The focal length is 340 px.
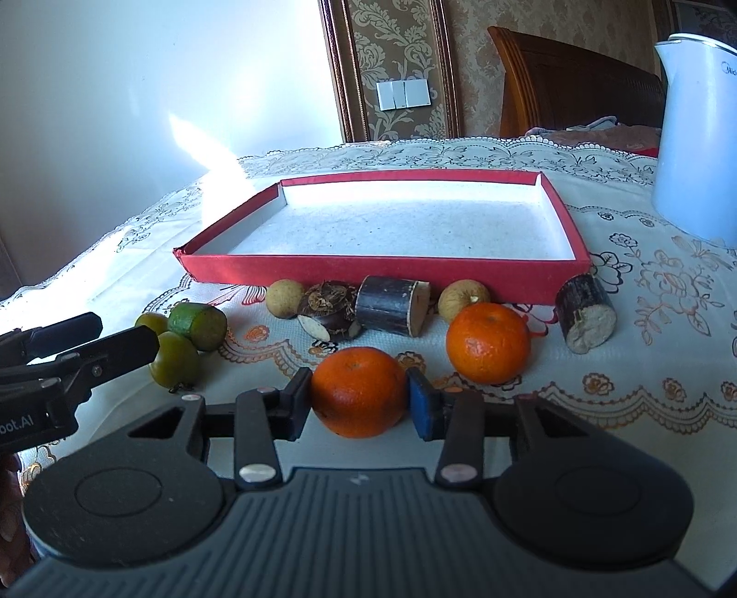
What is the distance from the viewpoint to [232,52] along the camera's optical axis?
739 millimetres

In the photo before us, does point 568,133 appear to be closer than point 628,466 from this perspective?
No

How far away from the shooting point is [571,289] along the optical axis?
0.537 ft

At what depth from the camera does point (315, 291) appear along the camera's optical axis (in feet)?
0.697

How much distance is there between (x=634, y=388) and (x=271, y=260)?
241 millimetres

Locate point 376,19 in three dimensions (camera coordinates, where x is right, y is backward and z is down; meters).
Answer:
(0.054, -0.762, -0.788)

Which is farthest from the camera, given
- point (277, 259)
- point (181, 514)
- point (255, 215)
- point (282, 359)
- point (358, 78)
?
point (358, 78)

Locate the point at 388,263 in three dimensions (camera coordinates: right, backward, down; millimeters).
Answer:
(19, -207, -17)

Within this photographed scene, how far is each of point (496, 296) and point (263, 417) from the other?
165 mm

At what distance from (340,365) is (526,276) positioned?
0.127 m

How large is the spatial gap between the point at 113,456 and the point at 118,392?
0.178 meters

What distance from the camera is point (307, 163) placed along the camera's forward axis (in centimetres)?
62.9

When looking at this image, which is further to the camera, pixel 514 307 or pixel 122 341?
pixel 514 307

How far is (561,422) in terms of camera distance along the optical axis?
0.230 ft

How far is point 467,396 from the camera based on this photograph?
9.1 centimetres

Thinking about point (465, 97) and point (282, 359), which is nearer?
point (282, 359)

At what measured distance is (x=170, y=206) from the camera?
0.573 m

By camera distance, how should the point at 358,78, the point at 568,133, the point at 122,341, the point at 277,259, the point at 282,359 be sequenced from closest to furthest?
the point at 122,341 < the point at 282,359 < the point at 277,259 < the point at 358,78 < the point at 568,133

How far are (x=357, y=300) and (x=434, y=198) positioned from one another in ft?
0.703

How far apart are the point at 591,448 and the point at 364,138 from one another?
99.6 centimetres

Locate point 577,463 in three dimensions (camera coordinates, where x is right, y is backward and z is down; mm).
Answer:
(44, -51, 34)

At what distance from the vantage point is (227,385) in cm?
18.6

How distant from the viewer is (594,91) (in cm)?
108.4
